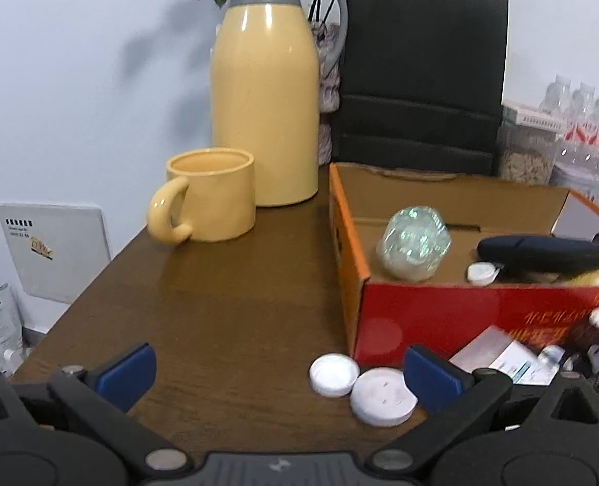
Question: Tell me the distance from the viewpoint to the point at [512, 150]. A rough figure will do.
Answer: Roughly 54 centimetres

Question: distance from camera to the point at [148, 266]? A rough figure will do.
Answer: Roughly 35 centimetres

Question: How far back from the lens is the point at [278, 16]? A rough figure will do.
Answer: Roughly 39 centimetres

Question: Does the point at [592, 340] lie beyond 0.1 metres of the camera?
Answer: Yep

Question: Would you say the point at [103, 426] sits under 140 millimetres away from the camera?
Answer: Yep

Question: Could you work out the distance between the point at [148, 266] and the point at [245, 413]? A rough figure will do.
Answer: Roughly 20 centimetres

